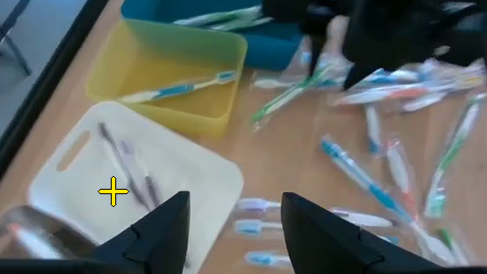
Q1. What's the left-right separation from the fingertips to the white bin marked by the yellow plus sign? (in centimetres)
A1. left by 13.2 centimeters

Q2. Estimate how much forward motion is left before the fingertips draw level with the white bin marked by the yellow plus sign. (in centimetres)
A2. roughly 23.1 centimeters

